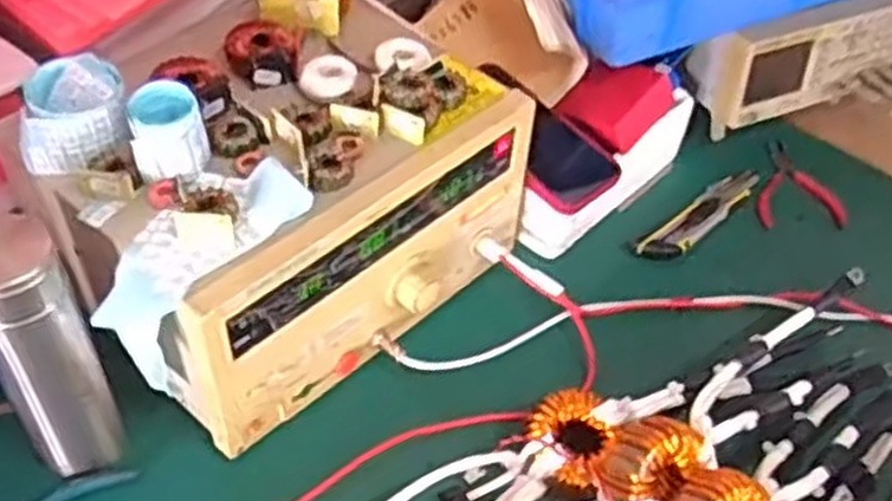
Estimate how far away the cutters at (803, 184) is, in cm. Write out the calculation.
Opposite edges: (754, 210), (847, 210)
Physical size across the view ≈ 9.0 cm
Apparent size = 847 − 754 = 93 px
Focal length ≈ 940 px
Distance from the camera = focal length × physical size / apparent size = 940 × 9.0 / 93 = 91.0 cm
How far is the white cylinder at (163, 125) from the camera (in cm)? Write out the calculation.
Opposite edges: (159, 80), (175, 178)
Physical size across the view ≈ 6.6 cm
Apparent size = √((175 − 159)² + (178 − 80)²) = 99 px
Distance from the camera = focal length × physical size / apparent size = 940 × 6.6 / 99 = 62.7 cm
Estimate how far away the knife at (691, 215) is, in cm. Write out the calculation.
Opposite edges: (645, 258), (758, 174)
Physical size across the view ≈ 13.1 cm
Apparent size = √((758 − 645)² + (258 − 174)²) = 141 px
Distance from the camera = focal length × physical size / apparent size = 940 × 13.1 / 141 = 87.3 cm
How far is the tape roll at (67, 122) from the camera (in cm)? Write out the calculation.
Opposite edges: (70, 55), (70, 173)
Physical size across the view ≈ 8.0 cm
Apparent size = 173 − 55 = 118 px
Distance from the camera = focal length × physical size / apparent size = 940 × 8.0 / 118 = 63.7 cm
